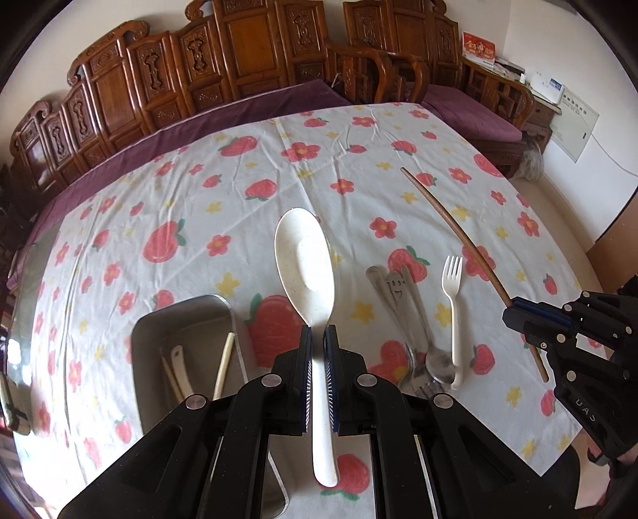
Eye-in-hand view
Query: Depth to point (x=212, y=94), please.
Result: 82.2 centimetres.
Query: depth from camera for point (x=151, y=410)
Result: 17.1 centimetres.
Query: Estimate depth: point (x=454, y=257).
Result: 27.8 centimetres.
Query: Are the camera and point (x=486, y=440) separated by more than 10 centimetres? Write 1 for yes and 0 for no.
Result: 0
